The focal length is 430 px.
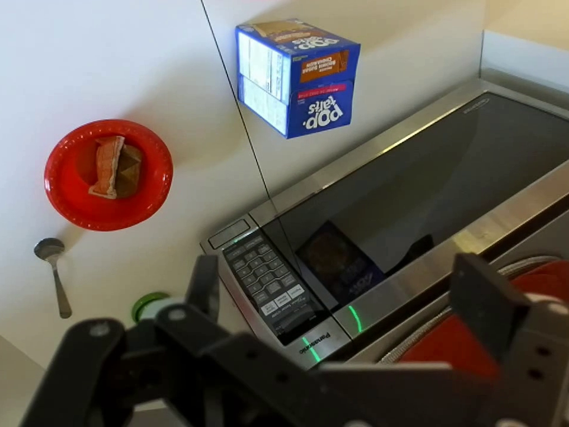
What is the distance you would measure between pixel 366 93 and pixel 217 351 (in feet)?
2.18

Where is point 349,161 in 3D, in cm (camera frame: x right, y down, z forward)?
(10.4, -8.4, 71.1)

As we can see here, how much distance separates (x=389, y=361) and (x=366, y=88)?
41.0 centimetres

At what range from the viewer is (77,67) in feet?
1.55

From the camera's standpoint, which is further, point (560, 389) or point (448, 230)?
point (448, 230)

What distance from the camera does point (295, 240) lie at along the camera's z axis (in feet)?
2.03

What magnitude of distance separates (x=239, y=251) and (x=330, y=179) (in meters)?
0.19

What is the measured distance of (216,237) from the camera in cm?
65.4

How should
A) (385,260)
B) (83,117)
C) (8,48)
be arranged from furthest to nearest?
(385,260) → (83,117) → (8,48)

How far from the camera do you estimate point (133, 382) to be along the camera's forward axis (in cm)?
11.0

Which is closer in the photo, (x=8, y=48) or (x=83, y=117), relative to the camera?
(x=8, y=48)

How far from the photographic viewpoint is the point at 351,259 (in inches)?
22.66

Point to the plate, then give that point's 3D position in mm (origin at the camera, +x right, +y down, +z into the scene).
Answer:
(81, 201), at (-255, -15, 530)

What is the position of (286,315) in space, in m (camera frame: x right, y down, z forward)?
(0.002, 0.123, 0.528)

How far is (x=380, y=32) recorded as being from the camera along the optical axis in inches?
25.81

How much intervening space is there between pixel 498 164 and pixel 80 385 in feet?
2.14

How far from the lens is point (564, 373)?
89 mm

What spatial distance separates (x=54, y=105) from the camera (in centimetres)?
48.0
